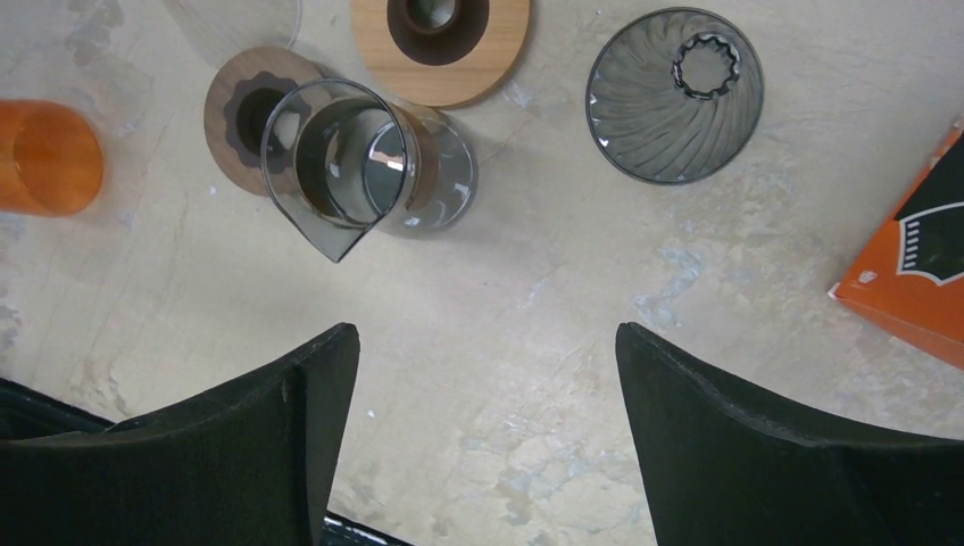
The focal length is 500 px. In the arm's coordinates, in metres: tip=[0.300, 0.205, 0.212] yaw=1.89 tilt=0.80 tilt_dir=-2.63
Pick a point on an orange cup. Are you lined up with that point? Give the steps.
Orange cup: pixel (51, 156)
Spot straight below the gripper: (542, 269)
Offset right in the picture ≈ -0.352 m
Offset up in the picture ≈ 0.079 m
Picture right, in the arm's axes = (cos(yaw), sin(yaw)) = (cos(1.89), sin(1.89)) = (-0.314, 0.949)
Picture up, in the arm's axes = (-sin(yaw), cos(yaw)) = (-0.949, -0.314)
Move = offset right × picture right + offset up × picture up = -0.352 × (-0.314, 0.949) + 0.079 × (-0.949, -0.314) = (0.036, -0.359) m
Target = tip + move = (0.300, 0.205) + (0.036, -0.359) = (0.336, -0.154) m
Length of the move = √(0.036² + (-0.359)²) = 0.361 m
Lined up (within 0.02 m)? 0.361 ≥ 0.02, so no
